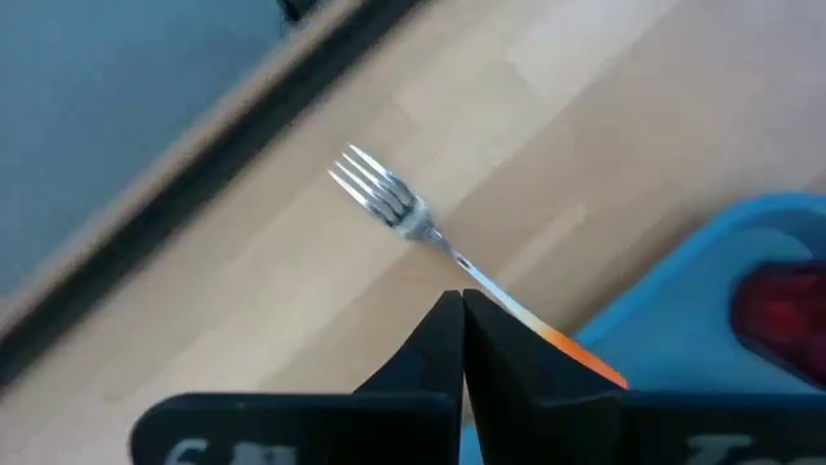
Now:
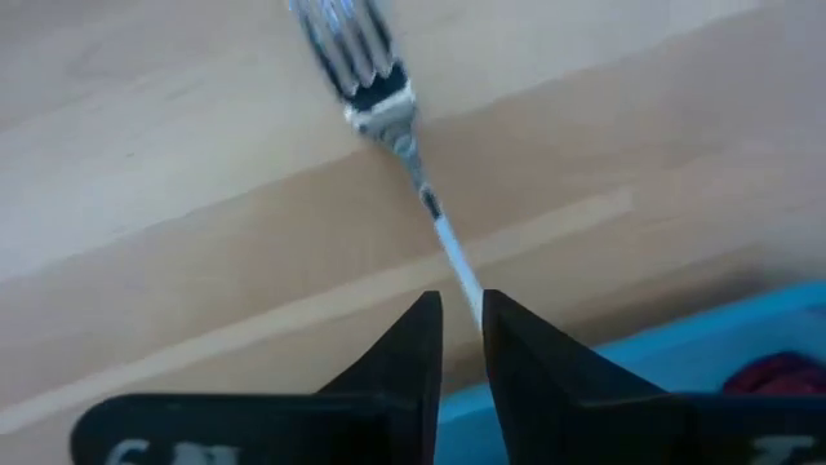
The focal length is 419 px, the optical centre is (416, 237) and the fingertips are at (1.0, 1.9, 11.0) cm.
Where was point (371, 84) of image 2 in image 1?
[402, 212]
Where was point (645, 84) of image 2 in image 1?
[556, 143]
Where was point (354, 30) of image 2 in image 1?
[384, 188]
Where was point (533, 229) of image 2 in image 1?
[532, 249]
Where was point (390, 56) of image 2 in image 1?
[408, 193]
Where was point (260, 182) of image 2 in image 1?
[362, 289]
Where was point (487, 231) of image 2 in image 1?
[505, 263]
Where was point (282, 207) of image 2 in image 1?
[379, 298]
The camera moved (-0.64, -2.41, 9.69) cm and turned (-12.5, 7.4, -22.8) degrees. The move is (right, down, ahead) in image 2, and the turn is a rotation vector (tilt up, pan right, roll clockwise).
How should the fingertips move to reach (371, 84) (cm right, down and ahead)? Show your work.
In image 1: (402, 212)
Lens distortion: small
Without the rotation = (402, 212) rotated by (12.5, -7.4, 22.8) degrees = (377, 104)
Disparity in y = 104 - 84 = 20 px
Pixels from centre = 104 - 237 = -133 px
Depth = (focal length × move down - pixels from centre × move ahead) / disparity = (419 × (-2.41) - (-133) × 9.69) / 20 = (-1009.79 - (-1288.77)) / 20 = 278.98 / 20 = 13.9 cm
Right of the camera = (x - centre x) × depth / focal length = (371 - 416) × 13.9 / 419 = -1.5 cm
Down from the camera = (y - centre y) × depth / focal length = (84 - 237) × 13.9 / 419 = -5.1 cm
Offset = (right, down, depth) - fingertips = (-1.5, -5.1, 13.9) - (1.0, 1.9, 11.0) = (-2.5, -7.0, 2.9) cm
Is that point where the fingertips would close? no
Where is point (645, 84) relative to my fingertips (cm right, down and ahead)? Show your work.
In image 1: (556, 143)
Lens distortion: small
Without the rotation = (556, 143) rotated by (12.5, -7.4, 22.8) degrees = (549, 103)
Disparity in x = 549 - 645 = -96 px
Pixels from centre = 549 - 416 = 133 px
Depth = (focal length × move right - pixels from centre × move ahead) / disparity = (419 × (-0.64) - 133 × 9.69) / (-96) = (-268.16 - 1288.77) / (-96) = -1556.93 / (-96) = 16.2 cm
Right of the camera ≈ 9.0 cm
Down from the camera ≈ -6.0 cm
Offset = (right, down, depth) - fingertips = (9.0, -6.0, 16.2) - (1.0, 1.9, 11.0) = (8.0, -7.9, 5.2) cm
Is that point where the fingertips would close? no
